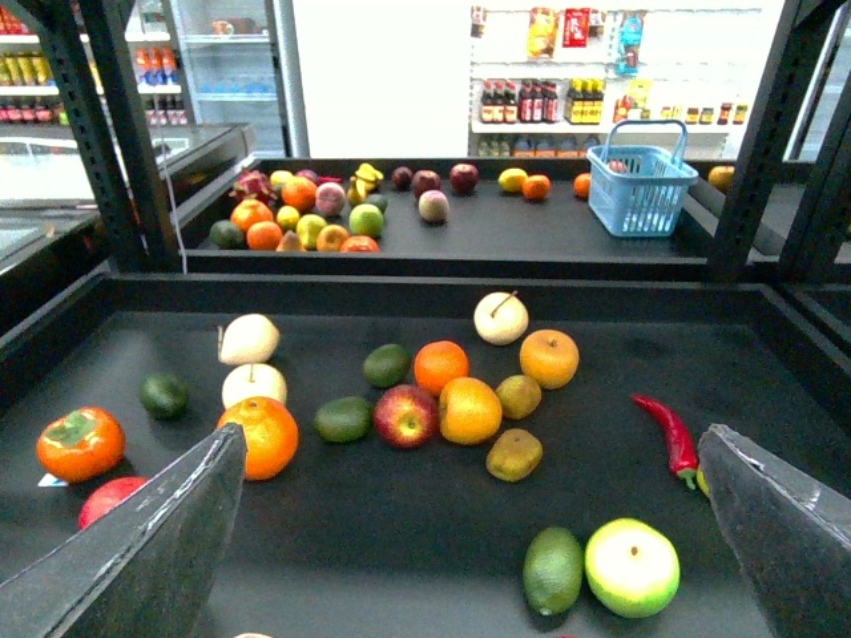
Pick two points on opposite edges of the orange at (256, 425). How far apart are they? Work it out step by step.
True size ~ 9.5 cm
Edge pixels: (242, 400), (281, 469)
Size in the image = sqrt((281 - 242)**2 + (469 - 400)**2) = 79 px
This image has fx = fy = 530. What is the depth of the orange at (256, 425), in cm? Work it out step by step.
Depth = focal length * true size / size in the image = 530 * 9.5 / 79 = 63.7 cm
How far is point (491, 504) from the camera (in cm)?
62.0
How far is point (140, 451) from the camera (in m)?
0.696
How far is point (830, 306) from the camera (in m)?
0.971
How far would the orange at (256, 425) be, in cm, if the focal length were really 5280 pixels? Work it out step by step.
Depth = focal length * true size / size in the image = 5280 * 9.5 / 79 = 634.9 cm
